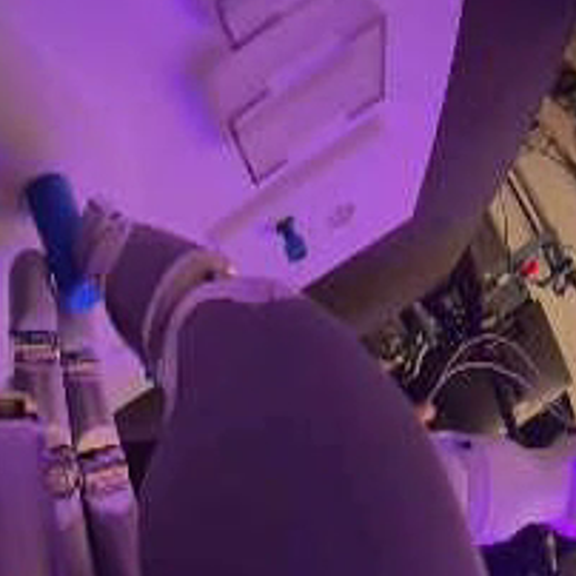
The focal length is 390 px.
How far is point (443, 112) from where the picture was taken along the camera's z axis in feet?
0.819

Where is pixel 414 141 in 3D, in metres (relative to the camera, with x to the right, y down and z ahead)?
(0.087, -0.079, 0.258)

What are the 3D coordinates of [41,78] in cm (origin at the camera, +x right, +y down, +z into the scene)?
(-6.9, -5.5, 9.6)

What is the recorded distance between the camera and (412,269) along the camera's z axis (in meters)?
0.532

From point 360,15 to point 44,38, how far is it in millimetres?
103

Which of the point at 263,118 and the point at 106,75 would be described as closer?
the point at 106,75

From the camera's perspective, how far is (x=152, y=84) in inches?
4.92

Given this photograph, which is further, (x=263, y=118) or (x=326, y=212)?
(x=326, y=212)

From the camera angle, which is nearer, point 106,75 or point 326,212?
point 106,75

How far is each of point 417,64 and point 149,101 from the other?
0.141 meters

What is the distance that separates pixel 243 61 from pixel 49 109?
6.7cm

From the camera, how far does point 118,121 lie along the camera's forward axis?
0.127 m

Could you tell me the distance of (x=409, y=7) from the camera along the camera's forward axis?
0.533ft

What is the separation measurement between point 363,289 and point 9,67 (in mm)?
437

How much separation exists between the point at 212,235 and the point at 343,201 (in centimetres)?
9.5

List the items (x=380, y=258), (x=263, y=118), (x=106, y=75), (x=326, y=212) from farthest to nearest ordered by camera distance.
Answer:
(x=380, y=258), (x=326, y=212), (x=263, y=118), (x=106, y=75)

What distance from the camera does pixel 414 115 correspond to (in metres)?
0.234

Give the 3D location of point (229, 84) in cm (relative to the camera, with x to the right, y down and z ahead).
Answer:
(-1.8, -5.9, 13.4)

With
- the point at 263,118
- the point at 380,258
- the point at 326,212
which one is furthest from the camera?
the point at 380,258

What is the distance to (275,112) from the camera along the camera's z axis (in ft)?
0.486

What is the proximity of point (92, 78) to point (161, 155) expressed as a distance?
0.046 meters

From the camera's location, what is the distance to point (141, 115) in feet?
0.429

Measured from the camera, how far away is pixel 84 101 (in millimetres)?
112
